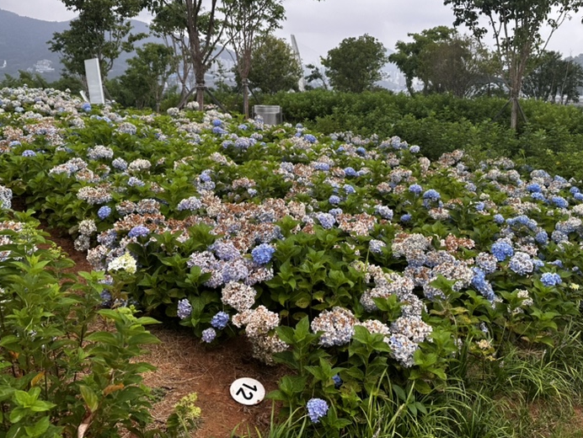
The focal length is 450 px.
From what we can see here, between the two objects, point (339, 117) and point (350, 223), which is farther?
point (339, 117)

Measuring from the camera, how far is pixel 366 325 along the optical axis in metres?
2.06

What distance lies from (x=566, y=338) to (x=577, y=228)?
1.24m

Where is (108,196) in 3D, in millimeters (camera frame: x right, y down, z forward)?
(-1209, -151, 3035)

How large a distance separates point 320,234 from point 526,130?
20.1 ft

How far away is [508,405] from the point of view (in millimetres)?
2261

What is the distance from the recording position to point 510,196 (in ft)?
13.4

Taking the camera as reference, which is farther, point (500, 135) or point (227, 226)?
point (500, 135)

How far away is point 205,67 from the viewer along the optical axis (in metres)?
9.44

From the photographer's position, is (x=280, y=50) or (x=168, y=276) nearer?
(x=168, y=276)

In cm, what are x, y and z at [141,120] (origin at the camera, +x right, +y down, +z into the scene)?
(-185, -122, 560)

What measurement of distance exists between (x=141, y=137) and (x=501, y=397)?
4.09 m

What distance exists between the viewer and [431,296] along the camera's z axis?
2479 mm

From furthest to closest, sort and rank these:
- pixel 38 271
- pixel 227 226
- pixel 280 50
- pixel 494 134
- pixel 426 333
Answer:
pixel 280 50, pixel 494 134, pixel 227 226, pixel 426 333, pixel 38 271

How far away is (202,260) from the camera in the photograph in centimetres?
238

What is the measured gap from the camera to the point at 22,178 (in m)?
3.62

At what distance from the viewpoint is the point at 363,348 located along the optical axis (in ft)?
6.44

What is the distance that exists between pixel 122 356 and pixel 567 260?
286cm

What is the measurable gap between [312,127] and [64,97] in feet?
13.1

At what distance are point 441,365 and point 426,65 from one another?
3070 centimetres

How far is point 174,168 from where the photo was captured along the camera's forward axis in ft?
12.7

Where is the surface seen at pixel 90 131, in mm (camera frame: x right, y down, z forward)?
(-1965, -858, 4468)

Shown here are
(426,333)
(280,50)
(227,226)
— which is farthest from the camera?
(280,50)
